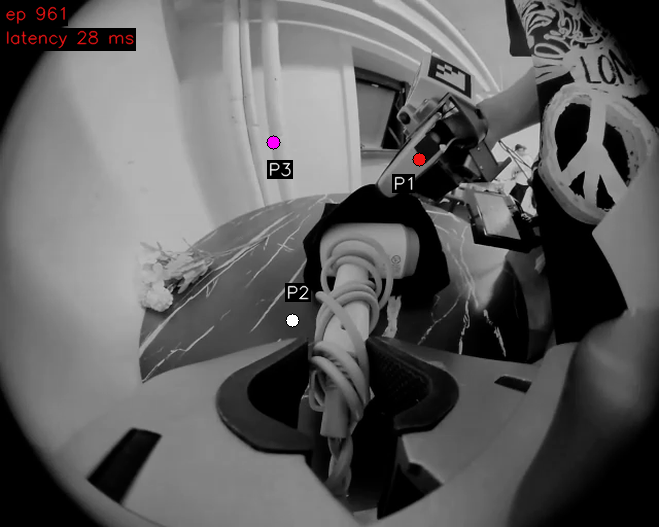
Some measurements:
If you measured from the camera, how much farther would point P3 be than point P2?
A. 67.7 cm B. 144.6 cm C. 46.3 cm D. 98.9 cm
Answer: C
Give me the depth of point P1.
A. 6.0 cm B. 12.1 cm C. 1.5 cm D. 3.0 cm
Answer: B
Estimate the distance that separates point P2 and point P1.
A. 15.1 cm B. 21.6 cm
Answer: B
